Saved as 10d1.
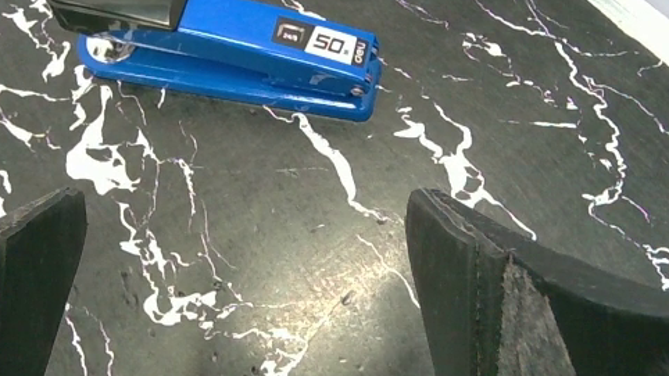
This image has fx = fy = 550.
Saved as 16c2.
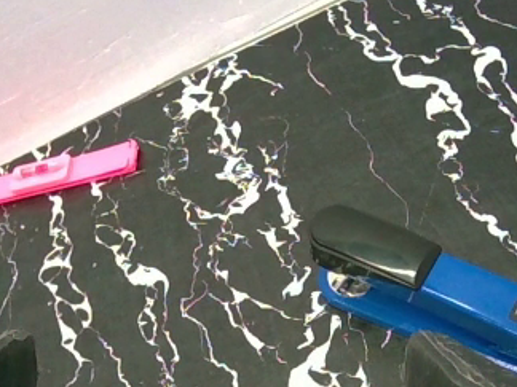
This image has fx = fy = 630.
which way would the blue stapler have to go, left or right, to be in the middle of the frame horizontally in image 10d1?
right

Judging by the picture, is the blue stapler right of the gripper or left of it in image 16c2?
right

